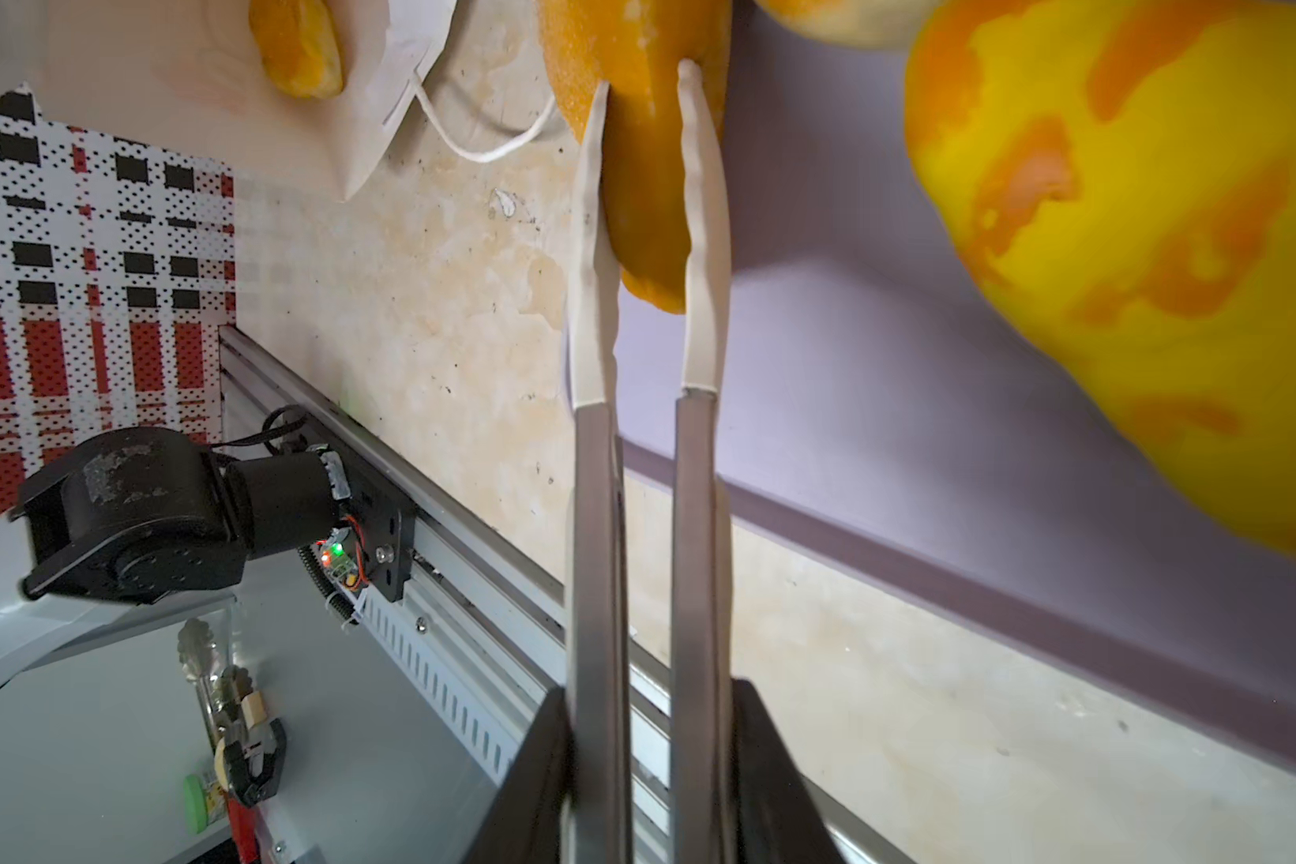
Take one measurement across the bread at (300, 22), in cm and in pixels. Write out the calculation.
True size ≈ 4.1 cm
Opposite edges: (253, 35), (331, 15)
Size in pixels = √((331 - 253)² + (35 - 15)²) = 81 px
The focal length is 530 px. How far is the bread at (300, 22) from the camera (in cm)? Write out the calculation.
Distance from the camera = focal length · true size / size in pixels = 530 · 4.1 / 81 = 26.8 cm
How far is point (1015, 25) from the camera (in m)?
0.101
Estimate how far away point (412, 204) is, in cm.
30.6
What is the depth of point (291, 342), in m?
0.448
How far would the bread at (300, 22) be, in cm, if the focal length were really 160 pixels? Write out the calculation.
Distance from the camera = focal length · true size / size in pixels = 160 · 4.1 / 81 = 8.1 cm
